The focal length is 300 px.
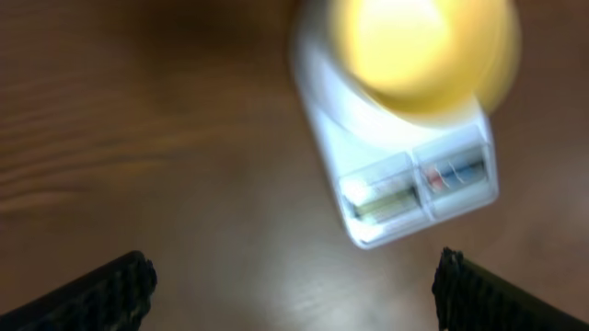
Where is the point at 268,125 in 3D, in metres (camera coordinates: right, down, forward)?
(-0.025, -0.035, 0.262)

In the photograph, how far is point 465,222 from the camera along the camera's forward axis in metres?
0.30

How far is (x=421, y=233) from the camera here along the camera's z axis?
0.974 ft

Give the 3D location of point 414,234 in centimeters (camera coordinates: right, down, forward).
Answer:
(11.7, 6.8, 29.6)

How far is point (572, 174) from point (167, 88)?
420 mm

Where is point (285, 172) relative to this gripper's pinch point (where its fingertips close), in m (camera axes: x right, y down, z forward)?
(-0.009, -0.028, 0.173)

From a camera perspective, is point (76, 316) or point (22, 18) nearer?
point (76, 316)

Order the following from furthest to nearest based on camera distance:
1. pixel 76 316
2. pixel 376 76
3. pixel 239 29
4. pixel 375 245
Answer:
1. pixel 375 245
2. pixel 239 29
3. pixel 376 76
4. pixel 76 316

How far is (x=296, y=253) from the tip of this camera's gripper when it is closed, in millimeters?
188

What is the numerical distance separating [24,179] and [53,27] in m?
0.12

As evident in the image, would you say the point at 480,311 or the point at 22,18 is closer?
the point at 480,311

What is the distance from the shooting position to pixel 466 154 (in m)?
0.28

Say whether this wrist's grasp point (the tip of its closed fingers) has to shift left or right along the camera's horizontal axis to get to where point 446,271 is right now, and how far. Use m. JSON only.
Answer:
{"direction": "right", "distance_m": 0.047}

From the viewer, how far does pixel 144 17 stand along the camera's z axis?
0.780 ft

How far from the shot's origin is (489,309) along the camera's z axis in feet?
0.23

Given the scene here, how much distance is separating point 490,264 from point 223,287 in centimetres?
27.5

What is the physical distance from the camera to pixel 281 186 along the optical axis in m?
0.27

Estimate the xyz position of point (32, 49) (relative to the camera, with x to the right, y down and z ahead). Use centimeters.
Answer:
(-20.2, -9.0, 22.7)

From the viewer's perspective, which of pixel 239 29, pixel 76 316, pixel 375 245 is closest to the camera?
pixel 76 316

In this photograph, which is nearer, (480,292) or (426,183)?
(480,292)

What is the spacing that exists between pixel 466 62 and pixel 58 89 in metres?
0.31

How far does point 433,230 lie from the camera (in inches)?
11.78

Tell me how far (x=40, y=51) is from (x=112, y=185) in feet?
0.38

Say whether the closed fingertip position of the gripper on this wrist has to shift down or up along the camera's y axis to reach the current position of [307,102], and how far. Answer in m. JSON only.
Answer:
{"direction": "up", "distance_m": 0.085}

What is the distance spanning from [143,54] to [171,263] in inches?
6.95

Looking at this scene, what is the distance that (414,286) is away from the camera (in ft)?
0.99

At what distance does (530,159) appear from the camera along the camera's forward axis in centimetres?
31.1
